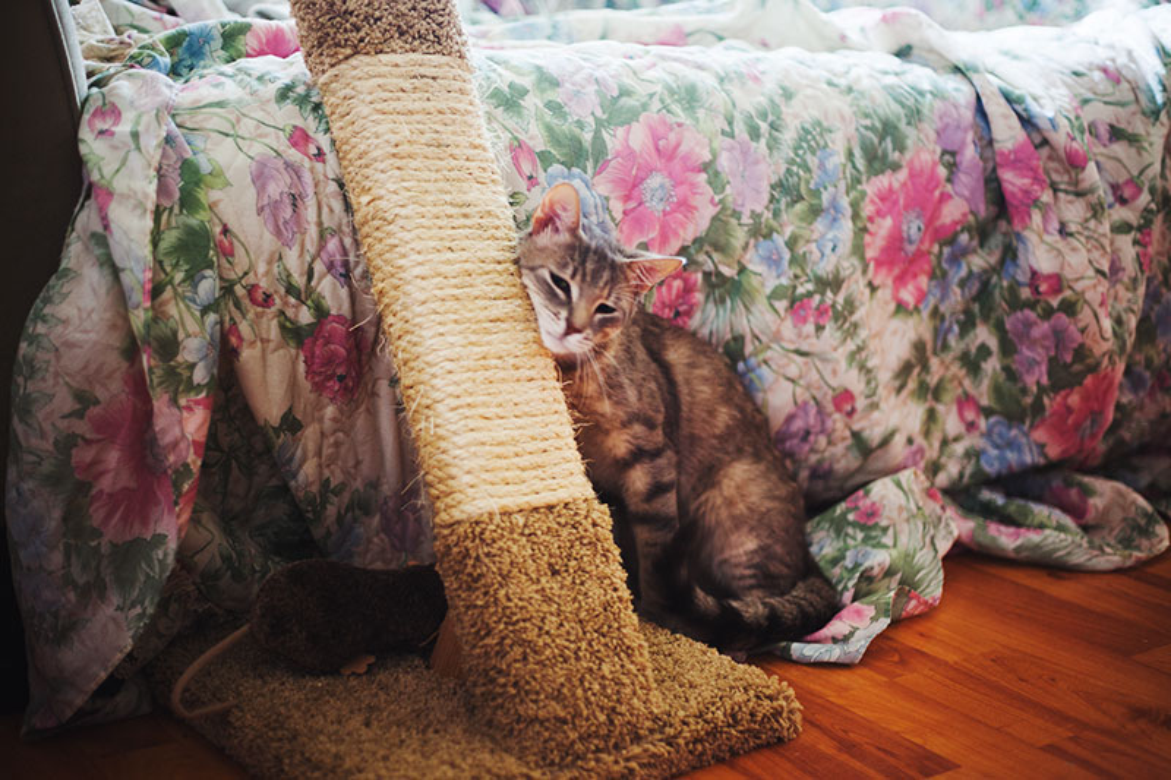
Operator: Report the longest visible dimension of the carpeted post base at (448,720). [meters] Roughly is fine.
Robot: 0.37
Operator: Grasp planning: width of the toy mouse in meters? Roughly is fine.
Robot: 0.07
Operator: what is distance of the cat at (672,447) to the camera
[meters] Roughly is fine.
Robot: 0.97
Operator: Depth of the toy mouse from the viewer in meters? Roughly is fine.
Robot: 0.87
